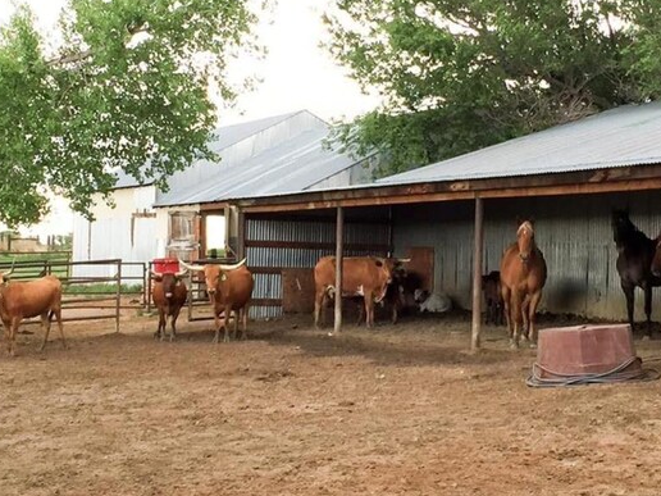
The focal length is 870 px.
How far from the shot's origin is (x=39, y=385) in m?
8.33

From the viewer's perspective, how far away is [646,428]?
5787 mm

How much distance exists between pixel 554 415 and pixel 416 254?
945 cm

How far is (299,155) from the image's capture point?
22.1 metres

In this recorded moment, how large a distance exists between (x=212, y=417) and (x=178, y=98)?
7.07 metres

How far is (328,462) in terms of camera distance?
17.3ft

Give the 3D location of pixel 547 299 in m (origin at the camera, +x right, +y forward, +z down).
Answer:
(3.38, 13.50, 0.80)

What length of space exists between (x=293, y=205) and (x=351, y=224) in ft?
9.33

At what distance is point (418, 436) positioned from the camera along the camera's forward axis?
5.89 meters

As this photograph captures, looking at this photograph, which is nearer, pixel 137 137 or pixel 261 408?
pixel 261 408

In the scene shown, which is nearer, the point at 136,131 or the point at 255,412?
the point at 255,412

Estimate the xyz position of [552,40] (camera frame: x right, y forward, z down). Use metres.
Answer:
(3.83, 14.94, -3.58)

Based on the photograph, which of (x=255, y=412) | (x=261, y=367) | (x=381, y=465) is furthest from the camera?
(x=261, y=367)

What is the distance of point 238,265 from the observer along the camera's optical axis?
12291mm

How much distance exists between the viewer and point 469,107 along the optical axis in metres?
16.0

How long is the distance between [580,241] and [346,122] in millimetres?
6648

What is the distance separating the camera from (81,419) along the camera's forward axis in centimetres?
669

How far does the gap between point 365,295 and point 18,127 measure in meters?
5.54

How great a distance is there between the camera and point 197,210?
19.8 metres

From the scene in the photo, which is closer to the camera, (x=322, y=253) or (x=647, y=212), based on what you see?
(x=647, y=212)

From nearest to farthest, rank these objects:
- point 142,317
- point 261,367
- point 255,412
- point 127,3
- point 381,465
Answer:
point 381,465, point 255,412, point 261,367, point 127,3, point 142,317

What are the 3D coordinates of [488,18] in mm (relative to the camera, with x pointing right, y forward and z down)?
(2743, 15032, -3976)

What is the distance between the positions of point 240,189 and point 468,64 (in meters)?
6.39
